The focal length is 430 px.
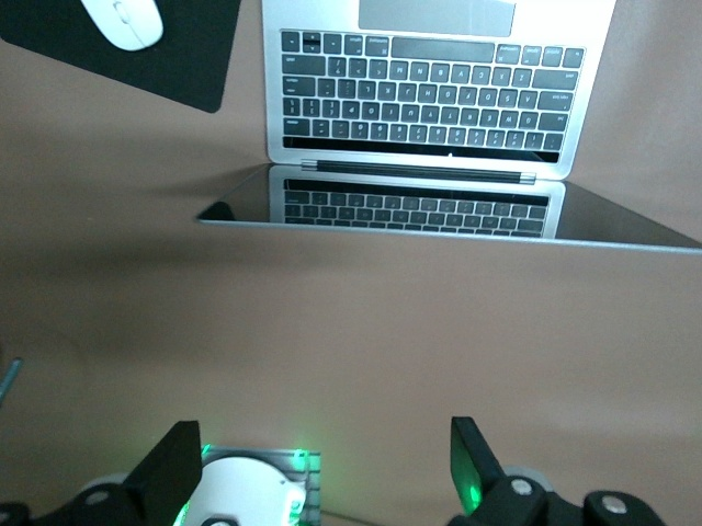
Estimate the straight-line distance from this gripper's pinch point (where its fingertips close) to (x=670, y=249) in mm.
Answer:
221

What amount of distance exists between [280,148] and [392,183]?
0.12 metres

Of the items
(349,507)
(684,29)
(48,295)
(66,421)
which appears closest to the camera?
(684,29)

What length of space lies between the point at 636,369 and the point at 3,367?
816 mm

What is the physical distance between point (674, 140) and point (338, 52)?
33.6 cm

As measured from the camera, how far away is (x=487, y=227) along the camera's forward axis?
0.939 feet

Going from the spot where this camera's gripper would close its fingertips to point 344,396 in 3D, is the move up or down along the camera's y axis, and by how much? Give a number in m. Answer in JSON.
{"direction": "down", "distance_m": 0.108}

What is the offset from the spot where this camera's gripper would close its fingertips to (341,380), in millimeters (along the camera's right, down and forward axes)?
(-6, 84, 385)

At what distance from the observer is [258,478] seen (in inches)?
23.60

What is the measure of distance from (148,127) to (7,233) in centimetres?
21.8

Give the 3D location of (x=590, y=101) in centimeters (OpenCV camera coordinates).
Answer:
(22.4, -15.8, 39.9)

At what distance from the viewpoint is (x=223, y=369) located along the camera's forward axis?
0.55 metres

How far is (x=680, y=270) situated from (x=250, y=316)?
19.47 inches

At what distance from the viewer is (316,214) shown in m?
0.30

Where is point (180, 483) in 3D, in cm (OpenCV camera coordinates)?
(-5.5, 6.8, 13.3)

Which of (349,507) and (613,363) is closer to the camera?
(613,363)

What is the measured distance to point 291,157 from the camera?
42.4 centimetres

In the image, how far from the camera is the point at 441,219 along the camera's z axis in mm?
301

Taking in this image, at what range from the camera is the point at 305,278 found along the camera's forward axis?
488 millimetres

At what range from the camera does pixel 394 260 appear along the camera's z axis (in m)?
0.47

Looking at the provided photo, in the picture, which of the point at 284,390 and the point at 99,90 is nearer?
the point at 99,90

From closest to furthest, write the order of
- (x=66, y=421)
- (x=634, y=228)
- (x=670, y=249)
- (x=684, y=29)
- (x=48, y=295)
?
(x=670, y=249)
(x=634, y=228)
(x=684, y=29)
(x=48, y=295)
(x=66, y=421)

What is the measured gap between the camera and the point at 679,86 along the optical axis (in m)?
0.39

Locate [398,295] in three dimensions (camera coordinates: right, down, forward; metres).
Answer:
(0.051, 0.032, 0.494)

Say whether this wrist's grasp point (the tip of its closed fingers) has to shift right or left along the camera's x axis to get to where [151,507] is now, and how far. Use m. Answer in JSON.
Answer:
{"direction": "left", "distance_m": 0.045}

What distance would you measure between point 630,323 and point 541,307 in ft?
0.37

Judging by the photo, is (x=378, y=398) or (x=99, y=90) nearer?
(x=99, y=90)
